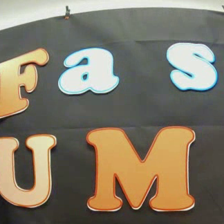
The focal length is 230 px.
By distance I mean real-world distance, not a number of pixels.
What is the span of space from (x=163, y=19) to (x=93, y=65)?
1.390 feet

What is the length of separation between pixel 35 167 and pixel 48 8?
3.442ft

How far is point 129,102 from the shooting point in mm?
778

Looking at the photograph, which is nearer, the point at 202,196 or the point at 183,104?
the point at 202,196

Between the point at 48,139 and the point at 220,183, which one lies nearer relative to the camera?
the point at 220,183

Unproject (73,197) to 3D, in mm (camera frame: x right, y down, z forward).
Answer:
(-130, 329, 693)

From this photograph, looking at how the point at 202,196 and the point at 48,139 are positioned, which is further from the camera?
the point at 48,139

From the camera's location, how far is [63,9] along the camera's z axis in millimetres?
1162

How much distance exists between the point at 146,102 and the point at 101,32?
43.6cm

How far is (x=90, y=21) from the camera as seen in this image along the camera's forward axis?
98.2 cm

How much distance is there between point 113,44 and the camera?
0.899 meters

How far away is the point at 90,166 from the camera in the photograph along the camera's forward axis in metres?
0.717

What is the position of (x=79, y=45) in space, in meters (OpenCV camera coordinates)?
(-0.134, -0.334, 0.927)

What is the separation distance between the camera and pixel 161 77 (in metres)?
0.795

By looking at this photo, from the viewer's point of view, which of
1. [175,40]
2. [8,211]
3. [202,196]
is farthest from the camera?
[175,40]

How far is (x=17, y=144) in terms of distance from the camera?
2.648 feet

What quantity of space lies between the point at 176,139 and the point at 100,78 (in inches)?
14.86

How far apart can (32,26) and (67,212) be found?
1.022m

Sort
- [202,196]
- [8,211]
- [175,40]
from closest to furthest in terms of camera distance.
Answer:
[202,196] → [8,211] → [175,40]

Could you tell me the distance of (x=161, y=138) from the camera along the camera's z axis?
70.2 cm

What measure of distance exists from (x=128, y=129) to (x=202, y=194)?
1.132ft

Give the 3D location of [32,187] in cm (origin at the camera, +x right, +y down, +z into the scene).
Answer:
(-29.4, 30.8, 73.5)

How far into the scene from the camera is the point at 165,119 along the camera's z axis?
28.64 inches
